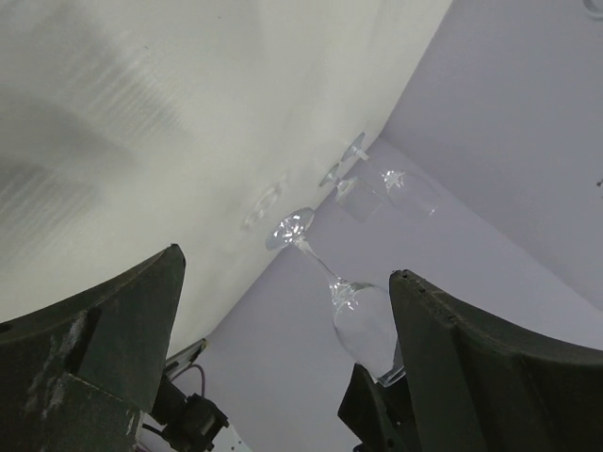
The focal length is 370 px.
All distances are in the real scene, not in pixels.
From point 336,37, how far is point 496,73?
18.24 inches

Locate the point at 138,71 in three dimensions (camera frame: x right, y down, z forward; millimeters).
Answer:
(-57, -55, 126)

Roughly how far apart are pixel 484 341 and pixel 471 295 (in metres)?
1.01

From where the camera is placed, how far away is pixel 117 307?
0.10 meters

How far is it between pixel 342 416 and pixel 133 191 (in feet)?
1.12

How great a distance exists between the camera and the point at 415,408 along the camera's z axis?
117 mm

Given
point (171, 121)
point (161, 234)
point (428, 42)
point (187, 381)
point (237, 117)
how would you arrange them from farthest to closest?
1. point (187, 381)
2. point (428, 42)
3. point (161, 234)
4. point (237, 117)
5. point (171, 121)

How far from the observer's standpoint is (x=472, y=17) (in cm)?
54.4

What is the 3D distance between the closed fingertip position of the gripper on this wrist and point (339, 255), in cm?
86.3

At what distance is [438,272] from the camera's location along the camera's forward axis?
1.00 metres

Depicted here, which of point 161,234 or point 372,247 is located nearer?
point 161,234

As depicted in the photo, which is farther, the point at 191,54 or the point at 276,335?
the point at 276,335

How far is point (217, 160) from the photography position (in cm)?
23.4

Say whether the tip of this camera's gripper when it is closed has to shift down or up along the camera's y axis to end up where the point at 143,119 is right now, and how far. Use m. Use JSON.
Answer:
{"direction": "up", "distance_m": 0.063}

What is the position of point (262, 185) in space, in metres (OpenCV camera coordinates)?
(-0.041, -0.045, 0.366)

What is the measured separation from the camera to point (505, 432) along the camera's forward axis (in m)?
0.07

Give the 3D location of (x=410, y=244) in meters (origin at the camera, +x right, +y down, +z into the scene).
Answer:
(0.291, 0.038, 1.009)

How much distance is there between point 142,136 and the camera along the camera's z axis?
0.503 ft

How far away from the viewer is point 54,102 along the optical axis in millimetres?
107

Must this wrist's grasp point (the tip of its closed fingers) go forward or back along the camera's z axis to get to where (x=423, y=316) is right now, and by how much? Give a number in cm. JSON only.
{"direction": "back", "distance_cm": 4.3}

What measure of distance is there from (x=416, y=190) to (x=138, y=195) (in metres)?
0.58

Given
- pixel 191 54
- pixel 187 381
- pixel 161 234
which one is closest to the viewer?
pixel 191 54

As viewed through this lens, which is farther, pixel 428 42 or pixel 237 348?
pixel 237 348

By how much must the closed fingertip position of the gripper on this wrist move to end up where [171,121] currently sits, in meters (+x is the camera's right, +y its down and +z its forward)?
(-0.053, -0.067, 0.014)

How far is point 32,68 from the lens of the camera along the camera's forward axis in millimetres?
95

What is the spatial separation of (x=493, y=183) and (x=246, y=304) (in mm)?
678

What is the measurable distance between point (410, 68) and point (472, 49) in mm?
100
